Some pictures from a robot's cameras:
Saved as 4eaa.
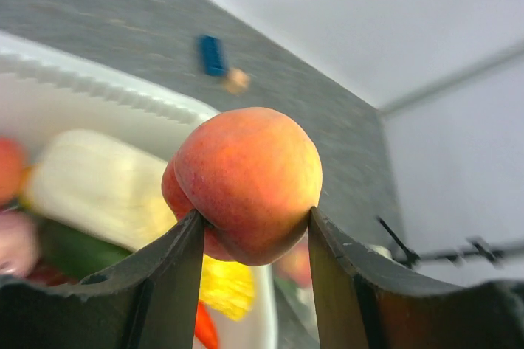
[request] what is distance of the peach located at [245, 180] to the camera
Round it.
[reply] 5 inches
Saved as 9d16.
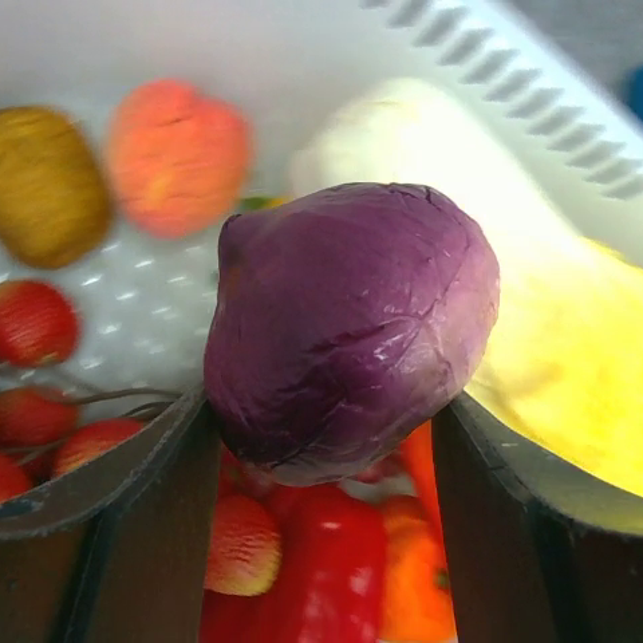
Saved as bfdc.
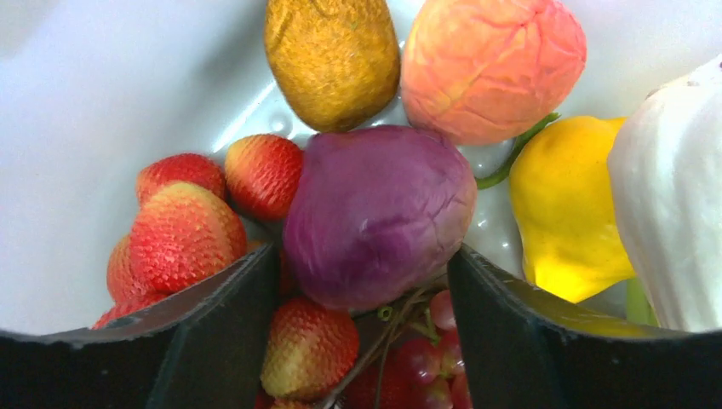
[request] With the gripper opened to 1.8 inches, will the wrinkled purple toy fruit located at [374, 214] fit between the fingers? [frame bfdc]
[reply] no
